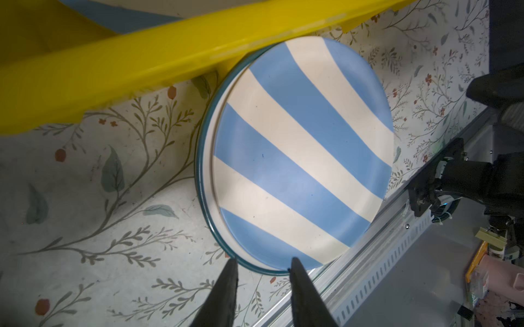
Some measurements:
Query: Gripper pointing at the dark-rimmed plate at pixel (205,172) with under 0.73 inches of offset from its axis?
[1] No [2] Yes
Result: [1] No
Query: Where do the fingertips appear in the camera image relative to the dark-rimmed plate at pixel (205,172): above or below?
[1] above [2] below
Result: [2] below
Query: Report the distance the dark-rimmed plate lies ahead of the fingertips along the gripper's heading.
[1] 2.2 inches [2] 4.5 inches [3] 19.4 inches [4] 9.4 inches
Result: [1] 2.2 inches
